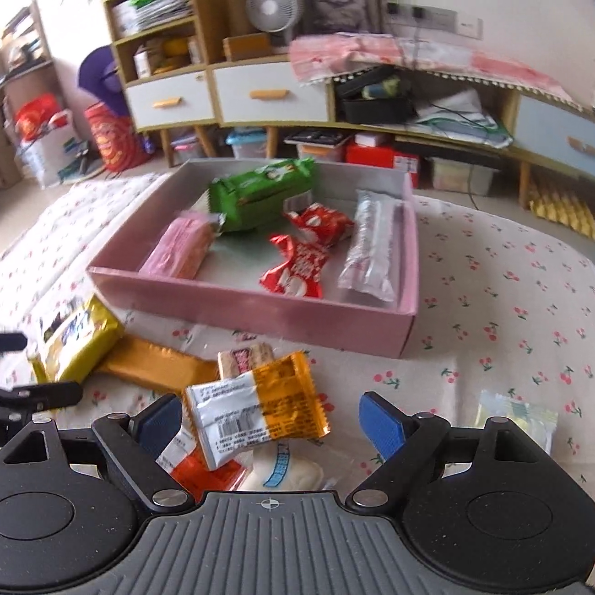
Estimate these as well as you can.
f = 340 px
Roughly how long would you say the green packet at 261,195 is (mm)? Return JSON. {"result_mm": 102}
